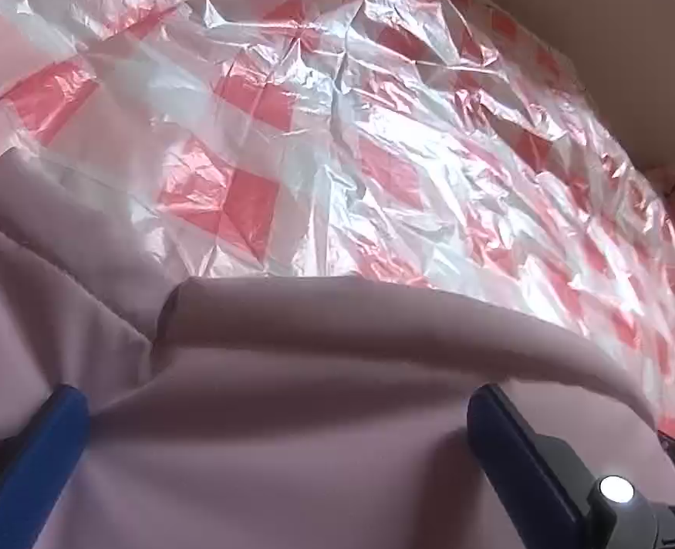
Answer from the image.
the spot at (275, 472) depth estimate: 113 mm.
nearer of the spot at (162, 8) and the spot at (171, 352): The spot at (171, 352).
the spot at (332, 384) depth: 128 mm.
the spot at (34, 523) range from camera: 72 mm.
